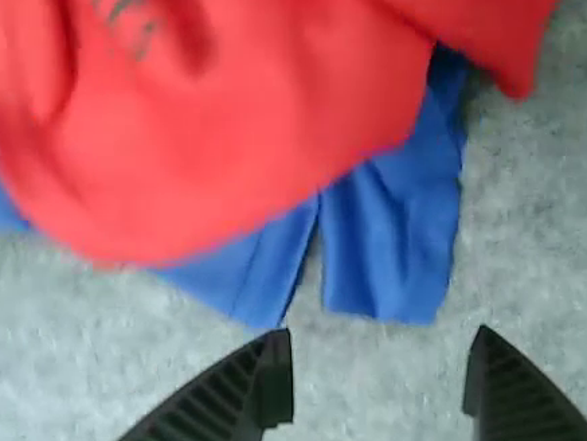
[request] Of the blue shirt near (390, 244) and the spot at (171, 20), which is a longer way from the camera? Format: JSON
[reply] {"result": "blue shirt near (390, 244)"}
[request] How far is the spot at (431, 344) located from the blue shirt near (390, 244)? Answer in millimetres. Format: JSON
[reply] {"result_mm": 54}
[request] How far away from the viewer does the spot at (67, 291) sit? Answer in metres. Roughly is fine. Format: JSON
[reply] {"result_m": 0.26}
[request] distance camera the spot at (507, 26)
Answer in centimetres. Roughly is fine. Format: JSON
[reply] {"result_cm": 19}
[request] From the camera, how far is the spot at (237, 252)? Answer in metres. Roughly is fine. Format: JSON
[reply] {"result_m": 0.21}
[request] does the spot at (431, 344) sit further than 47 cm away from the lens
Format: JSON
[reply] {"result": false}
